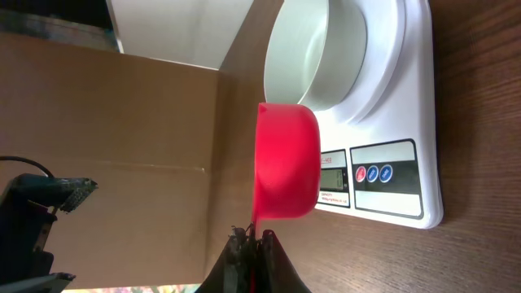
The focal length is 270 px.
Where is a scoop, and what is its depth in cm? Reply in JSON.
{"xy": [286, 180], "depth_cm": 10.4}
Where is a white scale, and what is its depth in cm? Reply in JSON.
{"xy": [378, 182], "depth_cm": 21.3}
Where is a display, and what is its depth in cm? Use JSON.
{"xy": [331, 181], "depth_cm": 27.1}
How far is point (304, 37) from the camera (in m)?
0.280
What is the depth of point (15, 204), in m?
0.273
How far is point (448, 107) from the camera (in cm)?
18.2
